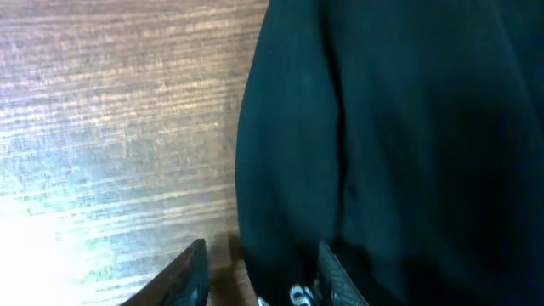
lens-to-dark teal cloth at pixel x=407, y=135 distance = 11.2 cm.
